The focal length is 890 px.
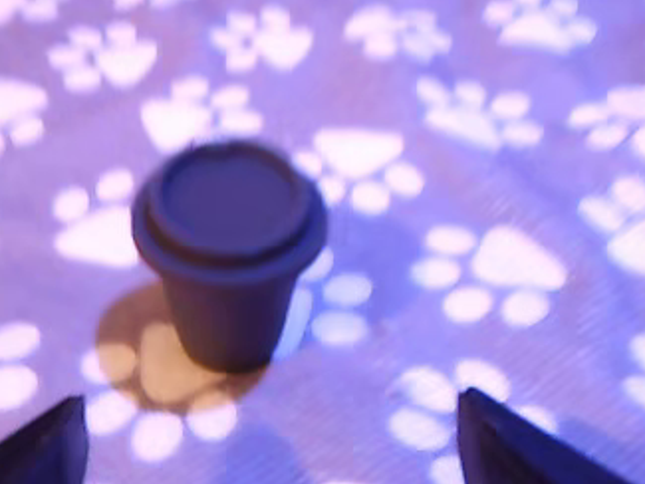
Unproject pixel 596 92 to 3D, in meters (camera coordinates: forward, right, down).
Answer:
(0.255, 0.075, -0.041)

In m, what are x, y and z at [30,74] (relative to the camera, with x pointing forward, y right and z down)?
(0.252, -0.084, -0.049)

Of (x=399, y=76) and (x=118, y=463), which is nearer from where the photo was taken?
(x=118, y=463)

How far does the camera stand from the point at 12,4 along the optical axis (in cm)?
27.6

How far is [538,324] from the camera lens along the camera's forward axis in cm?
19.6

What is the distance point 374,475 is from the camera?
0.168m

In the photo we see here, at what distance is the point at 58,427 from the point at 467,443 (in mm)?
54

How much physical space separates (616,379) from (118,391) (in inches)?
3.92

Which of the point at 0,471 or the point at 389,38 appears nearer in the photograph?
the point at 0,471

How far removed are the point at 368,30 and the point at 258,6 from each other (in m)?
0.036

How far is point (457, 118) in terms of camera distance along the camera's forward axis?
245 millimetres

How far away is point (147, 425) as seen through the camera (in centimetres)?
17.2

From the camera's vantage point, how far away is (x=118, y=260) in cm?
20.3

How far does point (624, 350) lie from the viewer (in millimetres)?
193

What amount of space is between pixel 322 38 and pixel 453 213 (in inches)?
3.15

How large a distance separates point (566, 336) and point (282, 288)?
0.220 feet

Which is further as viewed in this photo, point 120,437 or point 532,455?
point 120,437

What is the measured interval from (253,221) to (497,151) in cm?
9.9

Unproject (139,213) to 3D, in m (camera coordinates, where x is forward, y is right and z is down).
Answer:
(0.161, -0.033, -0.005)

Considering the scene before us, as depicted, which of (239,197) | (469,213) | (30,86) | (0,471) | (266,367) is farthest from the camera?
(30,86)

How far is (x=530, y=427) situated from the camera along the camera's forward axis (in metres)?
0.116

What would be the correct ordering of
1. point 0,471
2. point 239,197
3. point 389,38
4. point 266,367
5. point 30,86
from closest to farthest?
point 0,471 → point 239,197 → point 266,367 → point 30,86 → point 389,38

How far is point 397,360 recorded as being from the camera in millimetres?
187
